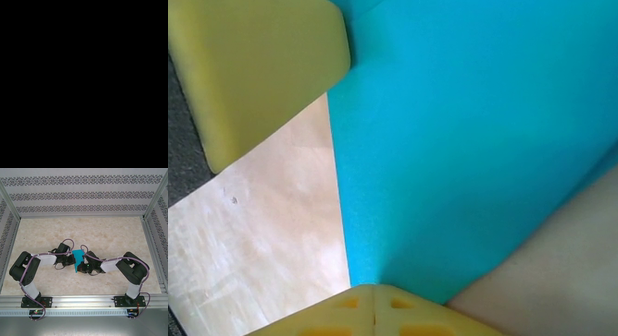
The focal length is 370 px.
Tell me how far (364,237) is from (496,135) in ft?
0.15

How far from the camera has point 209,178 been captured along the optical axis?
53 mm

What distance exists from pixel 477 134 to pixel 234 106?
40mm

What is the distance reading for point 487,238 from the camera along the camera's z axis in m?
0.07

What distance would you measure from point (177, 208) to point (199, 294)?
6.0cm

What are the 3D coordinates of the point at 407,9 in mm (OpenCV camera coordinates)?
(3, -30, 69)

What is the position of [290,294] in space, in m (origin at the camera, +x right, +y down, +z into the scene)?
(-0.038, 0.048, 0.135)

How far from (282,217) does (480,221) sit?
0.08 meters

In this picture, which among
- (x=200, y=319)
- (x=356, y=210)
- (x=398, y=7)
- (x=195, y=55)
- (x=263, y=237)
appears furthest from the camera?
(x=200, y=319)

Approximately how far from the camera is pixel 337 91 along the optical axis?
0.289ft

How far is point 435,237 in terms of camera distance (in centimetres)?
7.7

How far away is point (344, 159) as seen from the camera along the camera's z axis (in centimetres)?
9.2

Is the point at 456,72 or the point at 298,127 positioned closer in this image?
the point at 456,72

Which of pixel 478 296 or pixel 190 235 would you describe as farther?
pixel 190 235

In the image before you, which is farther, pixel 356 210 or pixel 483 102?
pixel 356 210

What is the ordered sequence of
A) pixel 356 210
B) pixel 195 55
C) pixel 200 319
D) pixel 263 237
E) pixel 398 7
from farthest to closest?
pixel 200 319 → pixel 263 237 → pixel 356 210 → pixel 398 7 → pixel 195 55

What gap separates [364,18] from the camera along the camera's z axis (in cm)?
7.7

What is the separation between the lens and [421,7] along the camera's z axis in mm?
67

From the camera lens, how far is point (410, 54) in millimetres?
71

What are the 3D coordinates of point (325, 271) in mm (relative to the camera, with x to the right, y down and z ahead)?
(-21, 33, 113)

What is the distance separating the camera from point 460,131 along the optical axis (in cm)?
6.7

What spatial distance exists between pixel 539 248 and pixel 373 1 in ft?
0.19
